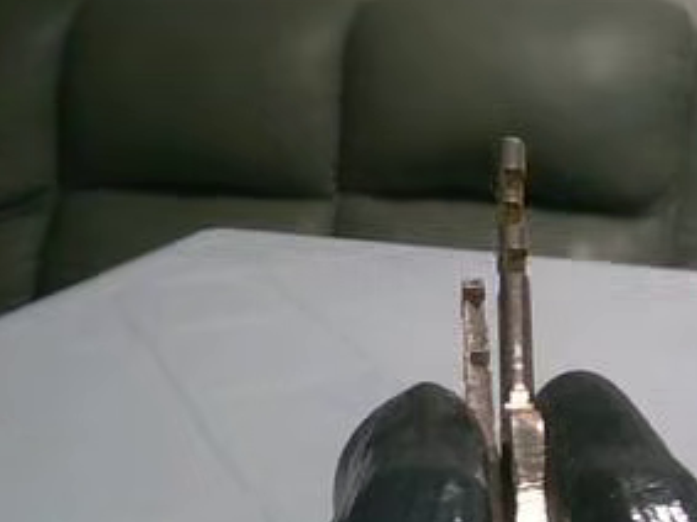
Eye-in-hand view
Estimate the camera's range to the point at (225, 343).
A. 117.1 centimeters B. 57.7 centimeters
B
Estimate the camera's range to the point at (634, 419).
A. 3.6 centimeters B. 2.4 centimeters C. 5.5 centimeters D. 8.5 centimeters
D
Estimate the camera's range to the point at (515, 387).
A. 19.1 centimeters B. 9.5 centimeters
B
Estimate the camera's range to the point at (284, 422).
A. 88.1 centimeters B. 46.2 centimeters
B
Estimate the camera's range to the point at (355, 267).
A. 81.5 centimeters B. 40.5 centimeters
A
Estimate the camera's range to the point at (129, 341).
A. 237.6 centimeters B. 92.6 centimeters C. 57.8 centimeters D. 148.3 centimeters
C
